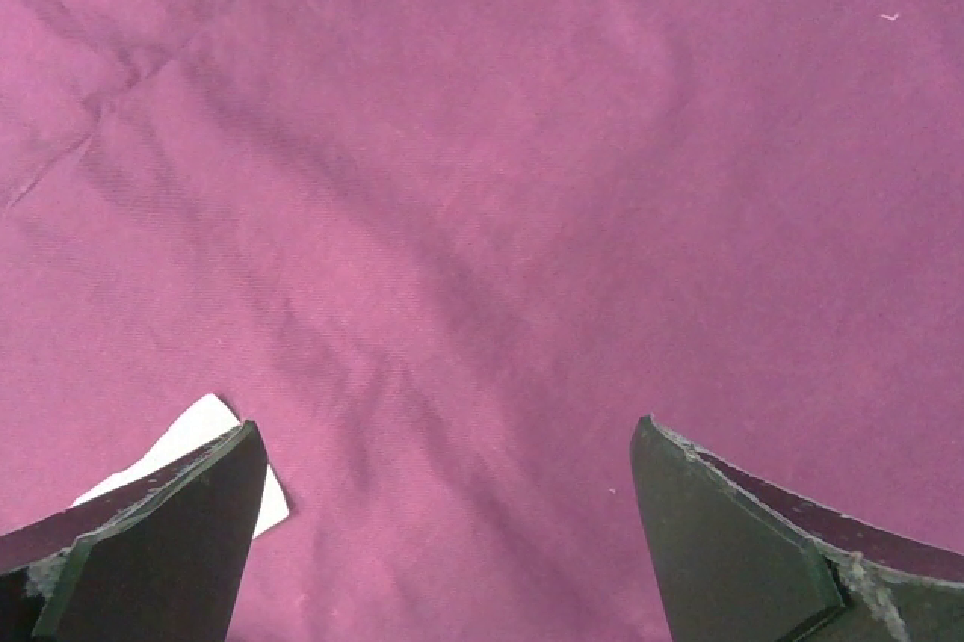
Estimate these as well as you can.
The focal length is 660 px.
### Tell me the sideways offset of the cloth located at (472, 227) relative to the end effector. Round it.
right by 0.01m

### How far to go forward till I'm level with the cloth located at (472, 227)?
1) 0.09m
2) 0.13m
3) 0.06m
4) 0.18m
2) 0.13m

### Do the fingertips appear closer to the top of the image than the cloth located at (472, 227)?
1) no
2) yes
1) no

